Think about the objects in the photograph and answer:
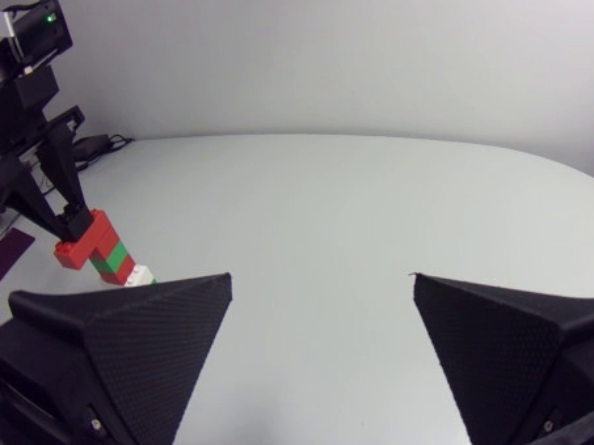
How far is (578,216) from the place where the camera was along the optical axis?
337 mm

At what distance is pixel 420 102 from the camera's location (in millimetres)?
590

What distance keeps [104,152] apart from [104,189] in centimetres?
34.1

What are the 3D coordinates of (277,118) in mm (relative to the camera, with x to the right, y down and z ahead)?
(-54, -266, 735)

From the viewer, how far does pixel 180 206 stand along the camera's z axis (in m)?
0.534

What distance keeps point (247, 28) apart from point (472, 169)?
596 mm

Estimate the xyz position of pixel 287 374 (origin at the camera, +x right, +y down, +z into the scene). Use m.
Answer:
(-0.012, 0.147, 0.262)

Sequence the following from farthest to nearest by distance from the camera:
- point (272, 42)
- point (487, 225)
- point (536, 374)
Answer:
1. point (272, 42)
2. point (487, 225)
3. point (536, 374)

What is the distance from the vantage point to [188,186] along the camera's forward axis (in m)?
0.593

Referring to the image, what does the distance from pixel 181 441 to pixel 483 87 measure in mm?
779

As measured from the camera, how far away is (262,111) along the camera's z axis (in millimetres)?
736

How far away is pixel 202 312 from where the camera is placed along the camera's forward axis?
91mm

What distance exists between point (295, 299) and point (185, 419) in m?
0.184

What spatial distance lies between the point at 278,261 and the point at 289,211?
10.9 cm

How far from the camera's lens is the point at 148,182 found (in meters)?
0.640

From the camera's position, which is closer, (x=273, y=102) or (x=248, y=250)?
(x=248, y=250)

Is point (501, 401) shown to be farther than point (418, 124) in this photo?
No

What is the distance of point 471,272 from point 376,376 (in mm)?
175

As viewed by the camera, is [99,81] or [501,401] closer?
[501,401]

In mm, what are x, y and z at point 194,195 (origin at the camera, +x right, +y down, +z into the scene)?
(-200, -50, 557)

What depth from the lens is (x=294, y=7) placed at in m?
0.533

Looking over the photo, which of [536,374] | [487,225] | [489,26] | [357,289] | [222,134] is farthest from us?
[222,134]

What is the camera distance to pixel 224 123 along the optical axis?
796 mm
